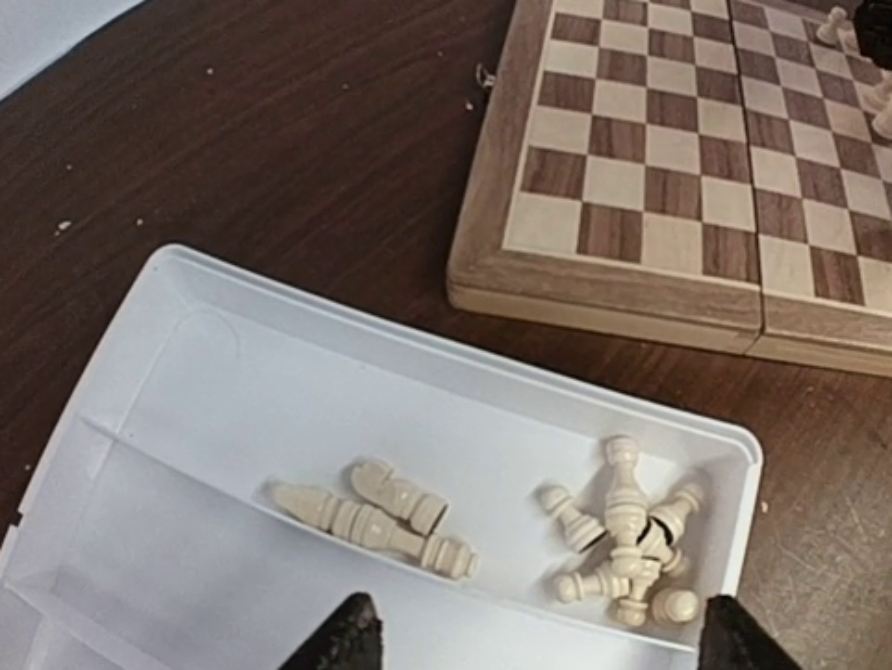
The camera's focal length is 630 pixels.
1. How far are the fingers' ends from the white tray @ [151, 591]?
approx. 8.2 in
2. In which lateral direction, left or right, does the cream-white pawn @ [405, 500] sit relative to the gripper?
left
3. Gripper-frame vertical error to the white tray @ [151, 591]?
down: 4.2 in
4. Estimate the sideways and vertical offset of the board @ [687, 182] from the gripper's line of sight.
right: 2.9 in and up: 0.7 in
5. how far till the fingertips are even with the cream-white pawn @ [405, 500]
approx. 4.6 in
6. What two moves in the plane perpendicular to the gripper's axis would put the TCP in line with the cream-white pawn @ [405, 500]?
left: 2.1 in and down: 3.0 in
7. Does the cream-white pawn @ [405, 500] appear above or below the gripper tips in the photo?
above
